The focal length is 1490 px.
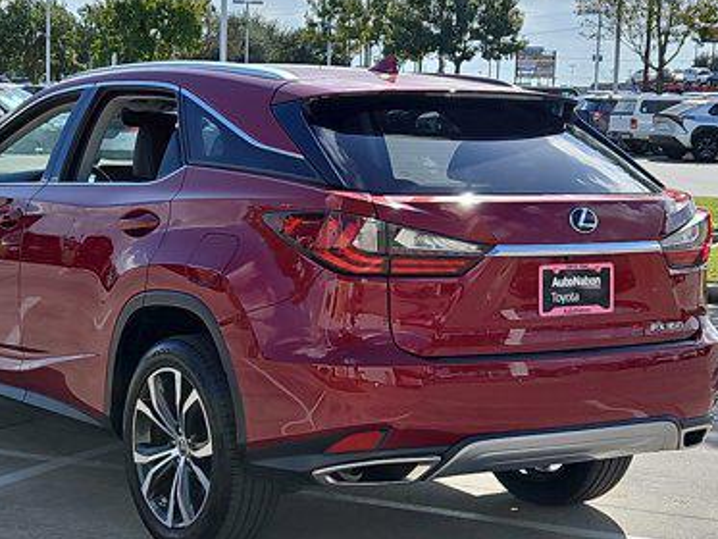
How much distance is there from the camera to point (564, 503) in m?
6.50

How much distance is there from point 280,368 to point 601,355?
114 cm

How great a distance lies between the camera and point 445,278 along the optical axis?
4.99 meters

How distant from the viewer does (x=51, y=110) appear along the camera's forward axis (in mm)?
6777

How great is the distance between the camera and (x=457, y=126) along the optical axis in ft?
18.0

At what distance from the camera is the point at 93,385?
6.02m

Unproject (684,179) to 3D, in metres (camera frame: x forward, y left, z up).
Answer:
(31.35, -6.75, 1.85)

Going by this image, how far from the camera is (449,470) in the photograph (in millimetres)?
5044

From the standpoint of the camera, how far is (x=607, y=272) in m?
5.32

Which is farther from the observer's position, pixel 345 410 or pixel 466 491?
pixel 466 491

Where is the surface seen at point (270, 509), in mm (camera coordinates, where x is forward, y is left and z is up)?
(5407, 323, -876)

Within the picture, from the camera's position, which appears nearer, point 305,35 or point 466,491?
point 466,491

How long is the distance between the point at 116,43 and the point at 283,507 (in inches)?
2016

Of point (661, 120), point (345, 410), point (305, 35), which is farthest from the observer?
point (305, 35)

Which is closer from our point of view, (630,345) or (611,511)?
(630,345)

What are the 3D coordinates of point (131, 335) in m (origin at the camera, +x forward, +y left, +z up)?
(5.89, 0.90, -0.26)

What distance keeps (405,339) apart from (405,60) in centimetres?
6033

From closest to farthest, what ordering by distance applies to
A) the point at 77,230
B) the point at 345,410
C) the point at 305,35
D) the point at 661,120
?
the point at 345,410 → the point at 77,230 → the point at 661,120 → the point at 305,35

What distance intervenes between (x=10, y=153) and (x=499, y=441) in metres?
3.15

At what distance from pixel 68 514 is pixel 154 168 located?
1480 mm

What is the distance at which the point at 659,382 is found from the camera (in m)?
5.40

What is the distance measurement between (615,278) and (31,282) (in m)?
2.57

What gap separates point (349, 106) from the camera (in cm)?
540
